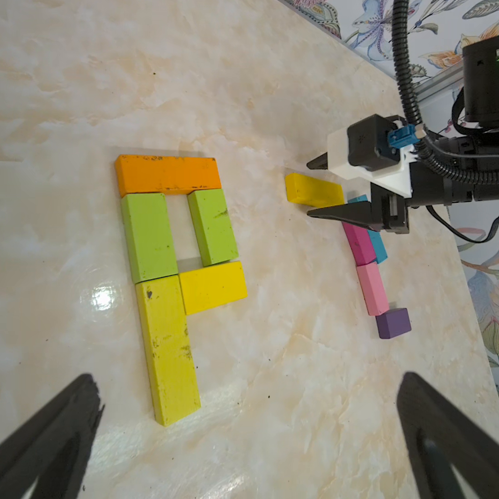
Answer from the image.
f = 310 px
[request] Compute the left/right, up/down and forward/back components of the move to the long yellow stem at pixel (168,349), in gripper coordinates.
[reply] The hand-frame displacement from the fingertips to the long yellow stem at pixel (168,349) is 5.6 cm to the left, 8.2 cm down and 8.8 cm forward.
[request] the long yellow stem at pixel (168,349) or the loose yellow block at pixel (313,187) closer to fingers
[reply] Should be the long yellow stem.
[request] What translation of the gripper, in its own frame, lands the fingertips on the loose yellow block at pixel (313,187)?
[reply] Move the gripper 7.5 cm to the right, 4.5 cm down and 27.6 cm forward.
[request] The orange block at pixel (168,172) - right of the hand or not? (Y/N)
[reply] N
